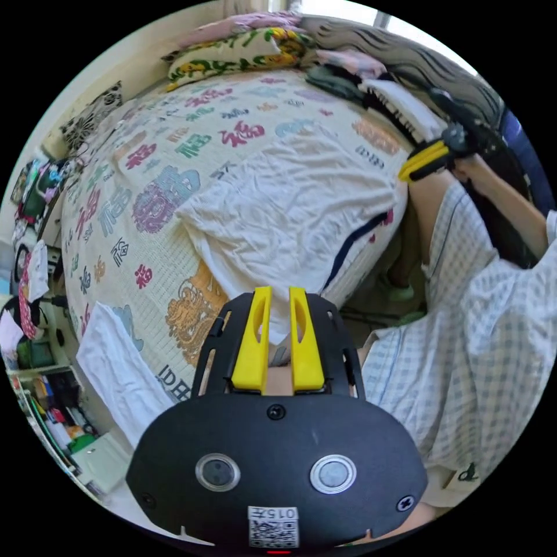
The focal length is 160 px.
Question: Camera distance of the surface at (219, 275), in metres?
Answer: I'd estimate 0.329 metres.

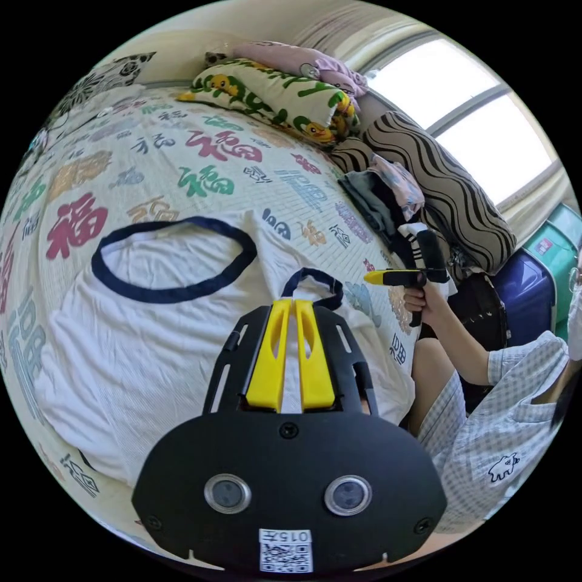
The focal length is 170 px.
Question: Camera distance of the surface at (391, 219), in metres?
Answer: I'd estimate 0.677 metres.

